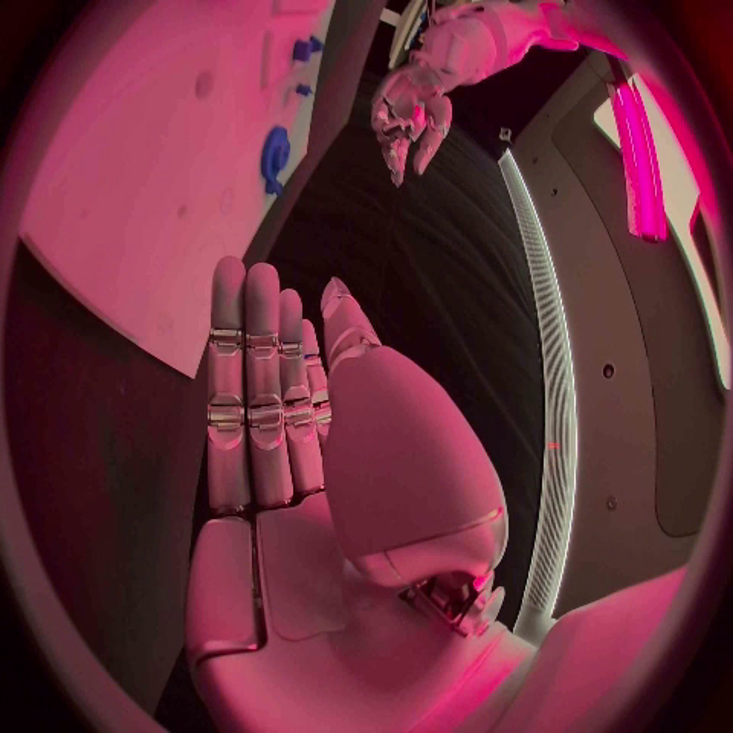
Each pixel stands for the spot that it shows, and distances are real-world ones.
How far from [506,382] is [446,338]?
0.488 m

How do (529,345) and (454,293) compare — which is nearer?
(454,293)

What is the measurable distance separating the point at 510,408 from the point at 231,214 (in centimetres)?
130.2

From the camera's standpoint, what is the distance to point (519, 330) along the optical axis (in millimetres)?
1172

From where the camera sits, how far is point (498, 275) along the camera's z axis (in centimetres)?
119.4

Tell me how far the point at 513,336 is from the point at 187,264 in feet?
4.975

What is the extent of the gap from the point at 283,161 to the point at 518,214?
8.641ft

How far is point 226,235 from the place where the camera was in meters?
0.196

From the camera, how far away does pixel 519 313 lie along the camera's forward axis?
4.022 ft

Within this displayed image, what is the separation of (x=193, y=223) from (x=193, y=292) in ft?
0.202

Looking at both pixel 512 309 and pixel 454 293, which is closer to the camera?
pixel 454 293

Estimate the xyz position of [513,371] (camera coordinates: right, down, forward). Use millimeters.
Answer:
(924, 32, 1038)

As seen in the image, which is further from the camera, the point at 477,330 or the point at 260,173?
the point at 477,330

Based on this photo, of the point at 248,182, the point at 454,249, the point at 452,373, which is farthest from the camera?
the point at 454,249

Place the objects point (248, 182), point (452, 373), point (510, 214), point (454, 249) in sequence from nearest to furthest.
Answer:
point (248, 182), point (452, 373), point (454, 249), point (510, 214)

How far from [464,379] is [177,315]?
962mm

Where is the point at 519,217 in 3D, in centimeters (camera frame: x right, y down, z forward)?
(177.6, -132.4, 165.3)

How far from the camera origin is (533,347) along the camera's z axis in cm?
122.5

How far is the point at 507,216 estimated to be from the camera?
1.581m

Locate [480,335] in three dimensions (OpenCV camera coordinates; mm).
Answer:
(624, -126, 964)

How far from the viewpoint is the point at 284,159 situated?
22.3 centimetres

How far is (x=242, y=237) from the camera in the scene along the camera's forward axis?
235 mm

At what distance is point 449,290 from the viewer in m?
0.935
